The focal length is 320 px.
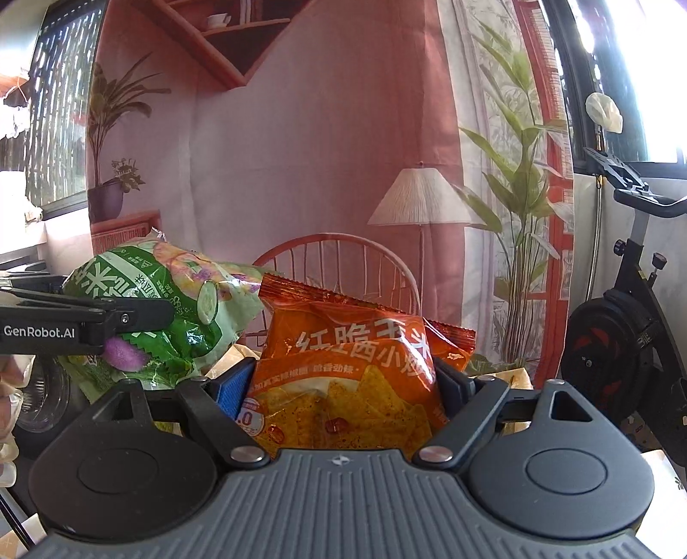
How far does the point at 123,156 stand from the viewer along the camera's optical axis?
0.53m

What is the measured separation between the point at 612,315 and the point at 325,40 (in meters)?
1.15

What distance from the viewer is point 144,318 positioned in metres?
0.17

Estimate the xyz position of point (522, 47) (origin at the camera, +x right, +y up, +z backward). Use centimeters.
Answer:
(49.1, 64.1, -58.6)

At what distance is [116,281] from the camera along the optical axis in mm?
166

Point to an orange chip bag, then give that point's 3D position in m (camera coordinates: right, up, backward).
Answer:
(356, 366), at (0.005, -0.028, -0.108)

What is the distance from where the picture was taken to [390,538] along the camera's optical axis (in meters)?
0.04

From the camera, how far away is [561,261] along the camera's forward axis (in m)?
0.74

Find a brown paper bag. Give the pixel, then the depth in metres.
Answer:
[520,379], 0.221 metres

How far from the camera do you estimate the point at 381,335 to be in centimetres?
11.6

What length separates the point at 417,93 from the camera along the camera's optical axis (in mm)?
588

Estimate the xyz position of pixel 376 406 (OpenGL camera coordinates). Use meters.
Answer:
(0.012, -0.041, -0.100)

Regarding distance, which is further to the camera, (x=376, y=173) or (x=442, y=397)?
(x=376, y=173)

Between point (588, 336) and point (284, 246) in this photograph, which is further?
point (588, 336)

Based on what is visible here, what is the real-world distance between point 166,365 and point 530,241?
81.0cm

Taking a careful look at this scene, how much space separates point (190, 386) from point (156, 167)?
0.63m

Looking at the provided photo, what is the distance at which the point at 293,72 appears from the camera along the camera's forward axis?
546 mm

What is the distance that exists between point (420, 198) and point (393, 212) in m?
0.07

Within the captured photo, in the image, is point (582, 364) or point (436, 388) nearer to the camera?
point (436, 388)
